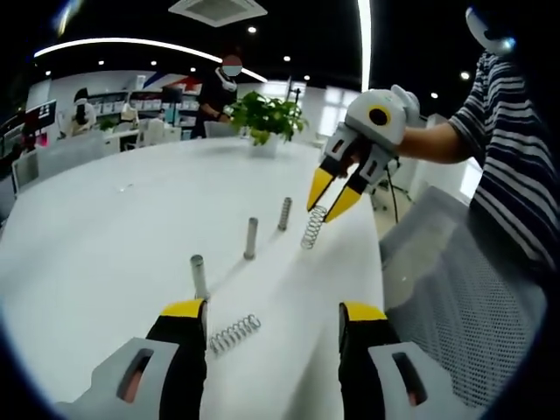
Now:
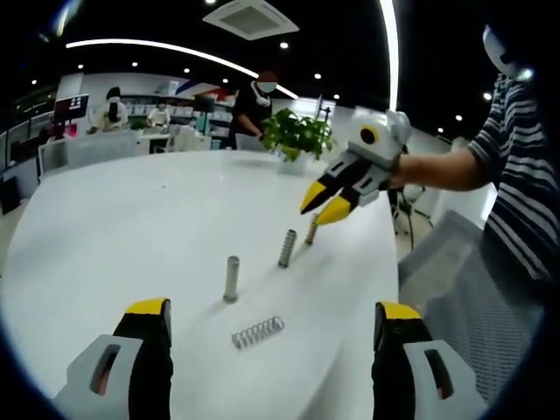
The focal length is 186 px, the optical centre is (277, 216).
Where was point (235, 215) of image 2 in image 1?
[204, 207]
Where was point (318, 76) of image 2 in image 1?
[287, 58]
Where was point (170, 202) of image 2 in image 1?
[137, 201]
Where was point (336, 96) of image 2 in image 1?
[306, 77]
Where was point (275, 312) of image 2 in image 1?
[250, 310]
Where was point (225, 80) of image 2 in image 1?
[192, 69]
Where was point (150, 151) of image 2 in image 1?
[121, 149]
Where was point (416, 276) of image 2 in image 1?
[401, 254]
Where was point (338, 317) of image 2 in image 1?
[318, 307]
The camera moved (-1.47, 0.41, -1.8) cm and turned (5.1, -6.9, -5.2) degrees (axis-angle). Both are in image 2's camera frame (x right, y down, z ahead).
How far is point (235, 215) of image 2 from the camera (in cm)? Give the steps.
Same point in image 1: (204, 207)
Lens distortion: small
Without the rotation = (204, 207) rotated by (-5.1, 6.9, 5.2) degrees = (229, 218)
Shift in x = 229 - 235 = -6 px, too small to triangulate
Estimated depth ≈ 38.1 cm
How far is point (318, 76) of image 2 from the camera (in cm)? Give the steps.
Same point in image 1: (287, 58)
Lens distortion: too large to triangulate
Estimated depth ≈ 346.1 cm
